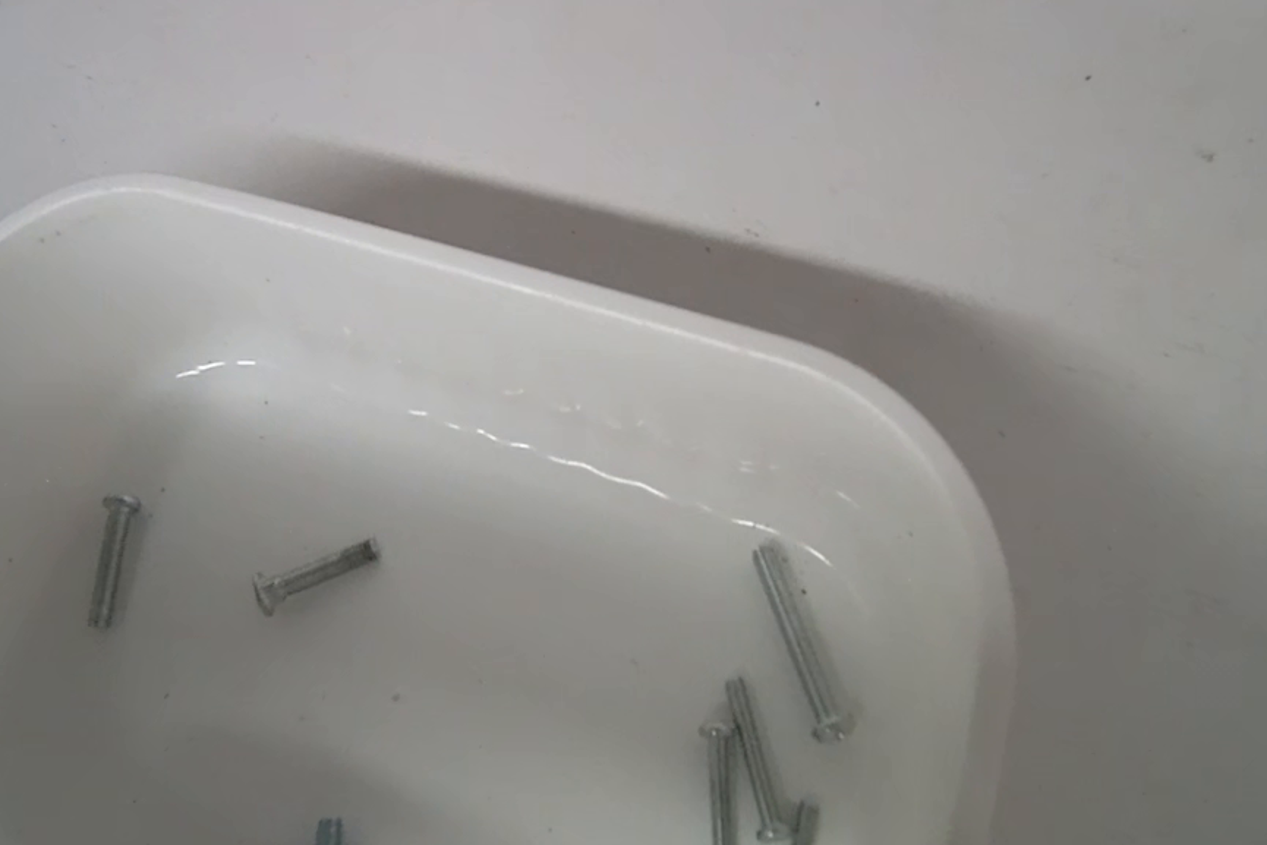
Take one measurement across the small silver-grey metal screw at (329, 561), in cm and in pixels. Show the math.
Actual span ≈ 3.4 cm
Edges: (255, 599), (371, 540)
Span in pixels = √((371 - 255)² + (599 - 540)²) = 130 px
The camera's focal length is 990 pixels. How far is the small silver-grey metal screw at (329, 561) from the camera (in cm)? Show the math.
Depth = focal length × actual span / span in pixels = 990 × 3.4 / 130 = 25.9 cm
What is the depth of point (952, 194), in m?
0.273
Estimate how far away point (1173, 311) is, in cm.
25.0
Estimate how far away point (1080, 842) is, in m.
0.209
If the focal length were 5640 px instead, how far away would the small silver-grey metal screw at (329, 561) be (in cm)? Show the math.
Depth = focal length × actual span / span in pixels = 5640 × 3.4 / 130 = 147.5 cm
